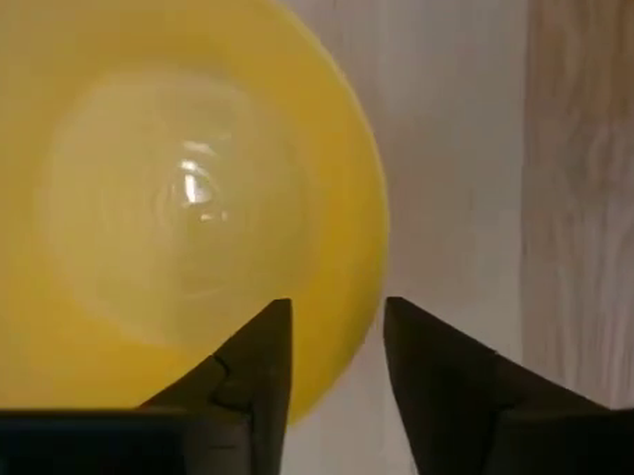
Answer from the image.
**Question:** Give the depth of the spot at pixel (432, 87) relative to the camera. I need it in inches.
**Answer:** 5in

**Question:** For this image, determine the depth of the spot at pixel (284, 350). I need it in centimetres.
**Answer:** 8cm

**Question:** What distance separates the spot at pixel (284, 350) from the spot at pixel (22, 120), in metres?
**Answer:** 0.10m

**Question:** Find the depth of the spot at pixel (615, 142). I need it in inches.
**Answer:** 5in

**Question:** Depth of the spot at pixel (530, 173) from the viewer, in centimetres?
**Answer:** 14cm

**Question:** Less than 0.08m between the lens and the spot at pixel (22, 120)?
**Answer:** No

